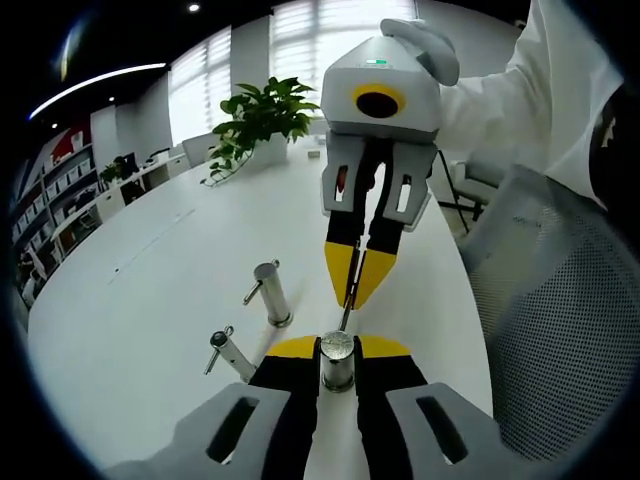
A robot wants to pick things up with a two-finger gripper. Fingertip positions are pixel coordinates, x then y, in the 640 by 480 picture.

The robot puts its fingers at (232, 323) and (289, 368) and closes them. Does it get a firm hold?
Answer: No

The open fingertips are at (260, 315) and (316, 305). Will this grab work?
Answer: No

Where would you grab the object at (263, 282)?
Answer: [[251, 281], [300, 311]]

